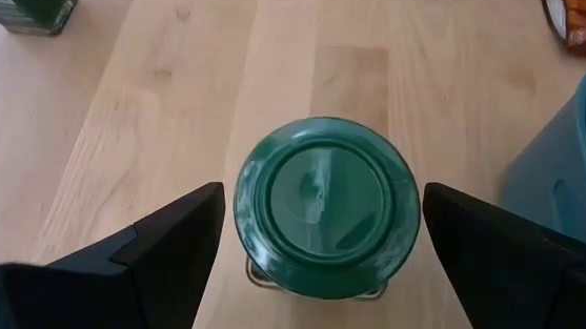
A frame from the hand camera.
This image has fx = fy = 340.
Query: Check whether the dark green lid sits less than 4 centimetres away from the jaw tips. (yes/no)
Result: yes
